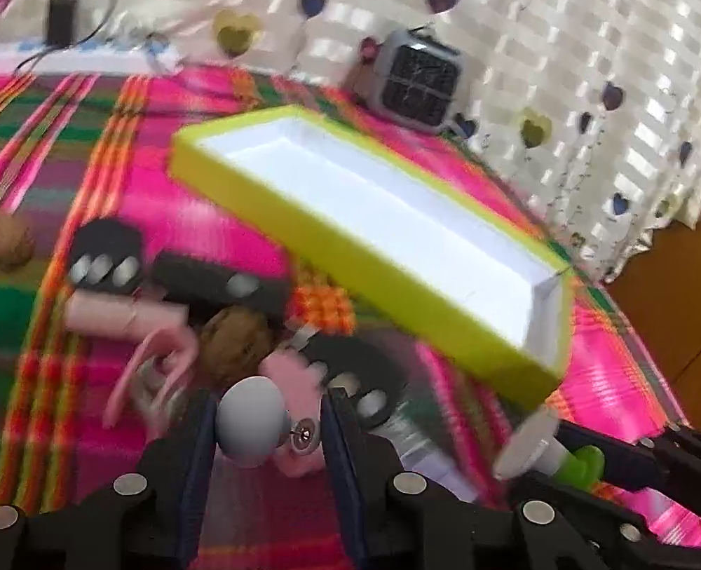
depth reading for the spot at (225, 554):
120 millimeters.
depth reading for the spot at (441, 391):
217 millimeters.
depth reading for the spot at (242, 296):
184 millimeters.
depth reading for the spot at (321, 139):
373 millimeters.
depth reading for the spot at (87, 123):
297 millimeters.
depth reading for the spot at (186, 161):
259 millimeters.
